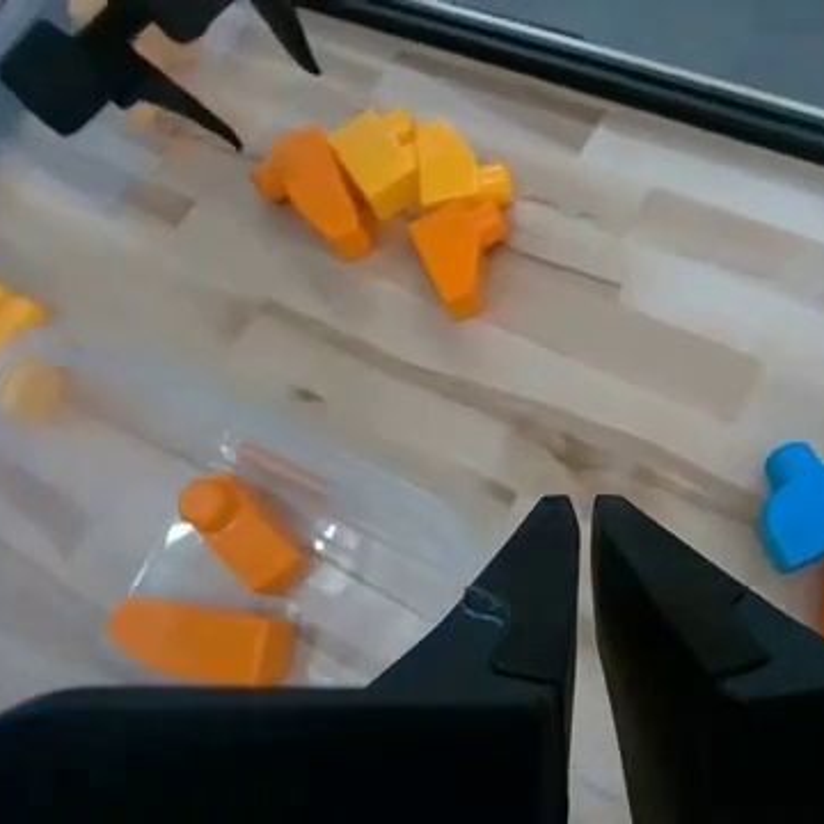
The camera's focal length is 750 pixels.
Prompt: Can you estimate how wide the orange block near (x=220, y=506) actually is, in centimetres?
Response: It's about 3.6 centimetres across.

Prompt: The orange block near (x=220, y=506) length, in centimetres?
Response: I'd guess 7.8 centimetres.

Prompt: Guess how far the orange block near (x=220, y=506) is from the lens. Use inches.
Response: About 16.0 inches from the camera.

